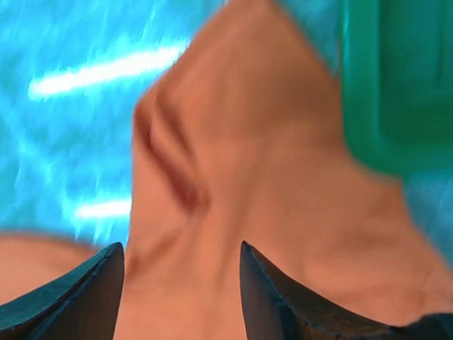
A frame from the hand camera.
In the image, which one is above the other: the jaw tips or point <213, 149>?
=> point <213, 149>
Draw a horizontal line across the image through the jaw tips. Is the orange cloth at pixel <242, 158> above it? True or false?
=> true
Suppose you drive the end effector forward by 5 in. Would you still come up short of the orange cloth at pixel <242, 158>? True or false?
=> false
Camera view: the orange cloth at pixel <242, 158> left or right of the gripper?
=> right
